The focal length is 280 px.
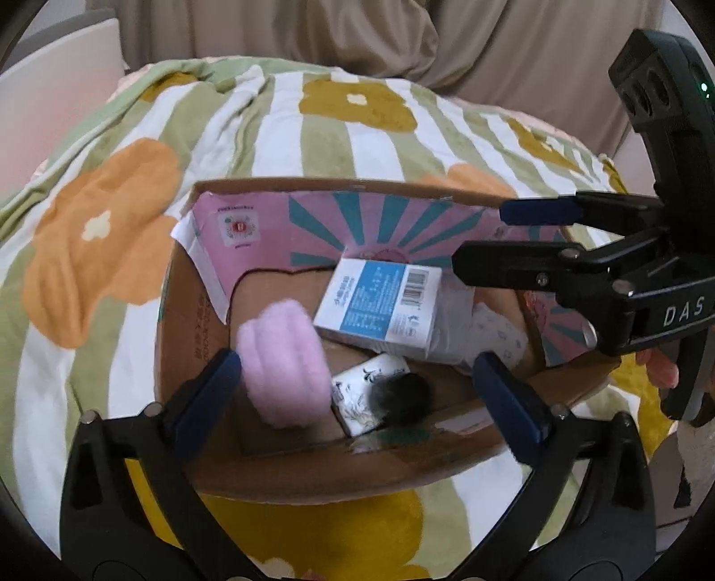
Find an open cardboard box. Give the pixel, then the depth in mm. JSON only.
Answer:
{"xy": [192, 313], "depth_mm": 136}

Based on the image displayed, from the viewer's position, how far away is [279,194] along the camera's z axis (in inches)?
6.57

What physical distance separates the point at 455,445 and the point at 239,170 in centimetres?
39.3

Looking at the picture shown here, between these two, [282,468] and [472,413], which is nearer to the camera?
[282,468]

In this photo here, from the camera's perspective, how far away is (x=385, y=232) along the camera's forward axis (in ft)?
0.703

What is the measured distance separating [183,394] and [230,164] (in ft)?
1.179

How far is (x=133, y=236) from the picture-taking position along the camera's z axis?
235mm

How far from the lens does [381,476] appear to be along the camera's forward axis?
0.096 metres

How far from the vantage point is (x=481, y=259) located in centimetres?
10.0

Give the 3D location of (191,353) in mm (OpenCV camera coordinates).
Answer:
(-91, 44, 127)

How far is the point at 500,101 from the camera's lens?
2.681 ft

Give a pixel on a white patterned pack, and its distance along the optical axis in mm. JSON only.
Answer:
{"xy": [358, 402], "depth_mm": 173}

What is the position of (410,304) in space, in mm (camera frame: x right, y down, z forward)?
(37, 22, 190)

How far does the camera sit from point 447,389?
20.8cm

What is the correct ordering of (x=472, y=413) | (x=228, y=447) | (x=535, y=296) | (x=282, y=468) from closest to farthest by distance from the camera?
(x=282, y=468) < (x=228, y=447) < (x=472, y=413) < (x=535, y=296)

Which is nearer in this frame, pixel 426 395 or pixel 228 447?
pixel 228 447

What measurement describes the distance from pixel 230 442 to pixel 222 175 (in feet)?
1.091

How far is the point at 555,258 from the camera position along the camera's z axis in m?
0.080

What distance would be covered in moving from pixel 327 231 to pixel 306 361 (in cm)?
9.5
